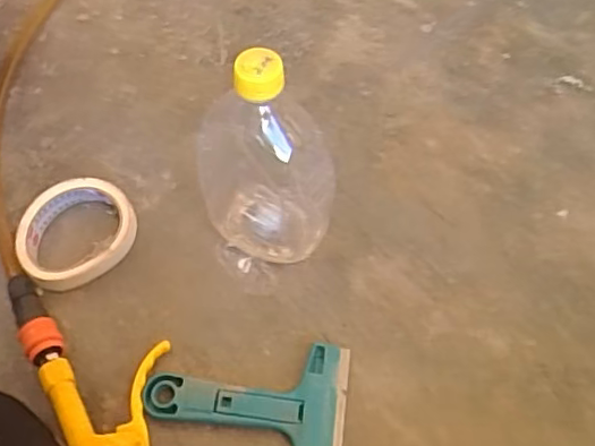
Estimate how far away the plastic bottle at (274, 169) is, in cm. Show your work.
Edges: (240, 52), (308, 258)
True size ≈ 15.6 cm
Apparent size = √((308 − 240)² + (258 − 52)²) = 217 px
Focal length ≈ 660 px
Depth = focal length × true size ÷ apparent size = 660 × 15.6 ÷ 217 = 47.4 cm
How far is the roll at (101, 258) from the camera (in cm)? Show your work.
Edges: (14, 233), (137, 233)
True size ≈ 10.3 cm
Apparent size = 137 − 14 = 123 px
Depth = focal length × true size ÷ apparent size = 660 × 10.3 ÷ 123 = 55.3 cm
